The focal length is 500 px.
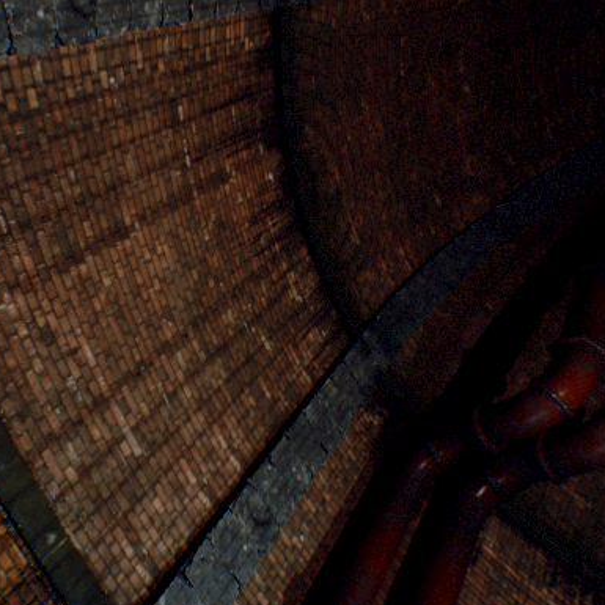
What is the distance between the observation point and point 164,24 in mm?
4198

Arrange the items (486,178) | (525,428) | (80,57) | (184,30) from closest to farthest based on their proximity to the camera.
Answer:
1. (80,57)
2. (184,30)
3. (525,428)
4. (486,178)

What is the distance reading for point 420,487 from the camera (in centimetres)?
700

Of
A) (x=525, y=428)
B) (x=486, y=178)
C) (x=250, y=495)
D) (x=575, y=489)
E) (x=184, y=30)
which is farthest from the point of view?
(x=486, y=178)

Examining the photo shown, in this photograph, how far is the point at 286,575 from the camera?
19.8ft

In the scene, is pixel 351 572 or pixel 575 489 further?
pixel 575 489

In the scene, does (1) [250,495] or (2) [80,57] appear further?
(1) [250,495]

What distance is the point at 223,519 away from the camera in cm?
545

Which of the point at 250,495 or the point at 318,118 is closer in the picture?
the point at 250,495

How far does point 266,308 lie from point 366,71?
4287mm

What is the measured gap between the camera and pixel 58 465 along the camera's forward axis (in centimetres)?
435

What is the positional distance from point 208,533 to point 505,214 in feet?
26.1

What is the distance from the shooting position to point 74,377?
4.44m

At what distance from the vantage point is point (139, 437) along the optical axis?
5.02 m

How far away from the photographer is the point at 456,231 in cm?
991

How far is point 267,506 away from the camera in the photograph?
589 cm

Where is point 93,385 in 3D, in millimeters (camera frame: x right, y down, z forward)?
(-1976, 777, 4611)

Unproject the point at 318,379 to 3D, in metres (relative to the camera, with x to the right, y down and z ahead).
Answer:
(0.18, 1.04, 7.27)

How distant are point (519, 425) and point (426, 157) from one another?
5.03 m

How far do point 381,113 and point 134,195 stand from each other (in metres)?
5.29

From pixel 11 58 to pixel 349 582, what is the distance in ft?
19.6

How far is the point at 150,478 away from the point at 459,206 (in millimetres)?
7555

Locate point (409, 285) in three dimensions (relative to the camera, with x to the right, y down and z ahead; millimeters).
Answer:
(1773, -341, 8966)
